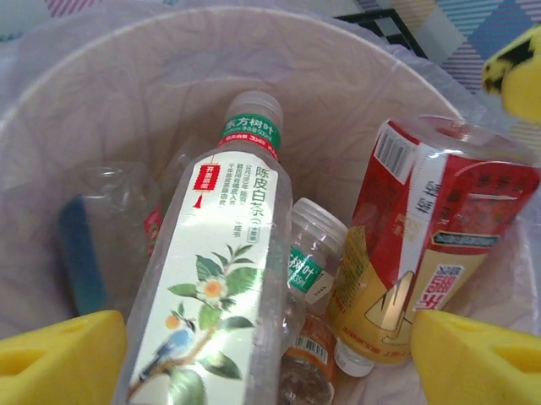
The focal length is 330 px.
Which side of the red-and-yellow bottle at x=431, y=245 do I put my fingers on to slide it farther from the gripper, right or left, in the camera view? left
If the gripper slid straight sideways into the blue-labelled bottle at x=85, y=254, which side of the blue-labelled bottle at x=85, y=254, as the camera sees it, would not take the hit, left or right? left
